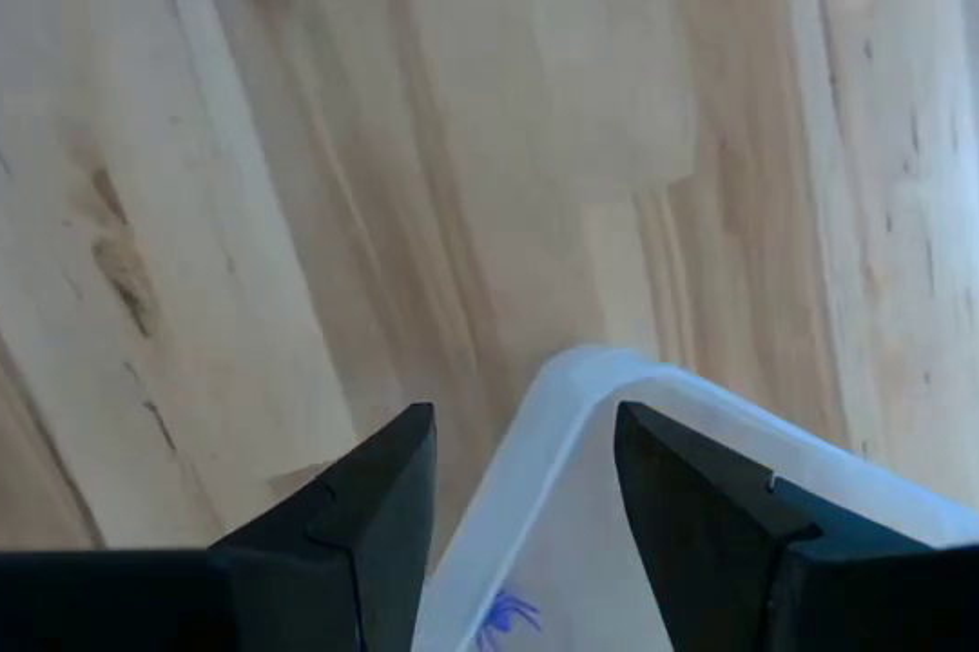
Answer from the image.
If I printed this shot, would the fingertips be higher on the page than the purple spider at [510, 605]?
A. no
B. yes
B.

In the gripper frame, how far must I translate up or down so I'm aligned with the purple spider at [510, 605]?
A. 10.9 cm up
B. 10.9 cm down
B.

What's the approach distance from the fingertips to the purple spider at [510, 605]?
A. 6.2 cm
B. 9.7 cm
A.

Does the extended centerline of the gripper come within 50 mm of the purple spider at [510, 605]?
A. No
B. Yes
A.

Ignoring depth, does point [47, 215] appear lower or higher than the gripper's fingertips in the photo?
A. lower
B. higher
B.

